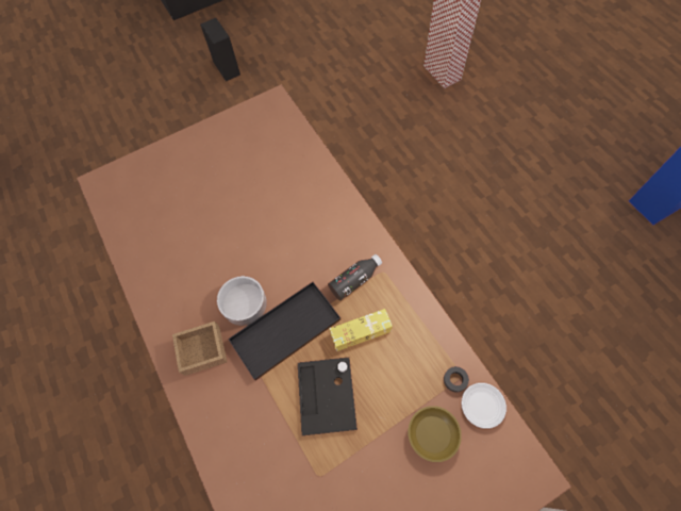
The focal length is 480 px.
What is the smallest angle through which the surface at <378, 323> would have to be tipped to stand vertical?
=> 90 degrees
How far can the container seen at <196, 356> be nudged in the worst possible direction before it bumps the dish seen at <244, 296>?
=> 26 mm
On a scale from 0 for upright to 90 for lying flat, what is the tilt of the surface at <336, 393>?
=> 90 degrees
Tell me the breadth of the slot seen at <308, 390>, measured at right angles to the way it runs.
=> 35 mm
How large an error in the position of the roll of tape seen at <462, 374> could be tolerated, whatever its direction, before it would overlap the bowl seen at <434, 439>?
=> 51 mm
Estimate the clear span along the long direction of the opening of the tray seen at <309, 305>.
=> 254 mm
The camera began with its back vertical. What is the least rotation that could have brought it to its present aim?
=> 65 degrees
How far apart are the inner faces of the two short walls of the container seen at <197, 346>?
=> 92 mm
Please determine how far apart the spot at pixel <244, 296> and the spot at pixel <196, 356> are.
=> 190 mm
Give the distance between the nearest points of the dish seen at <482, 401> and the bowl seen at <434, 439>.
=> 28 mm
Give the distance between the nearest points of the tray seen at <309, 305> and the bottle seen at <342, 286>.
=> 24 mm
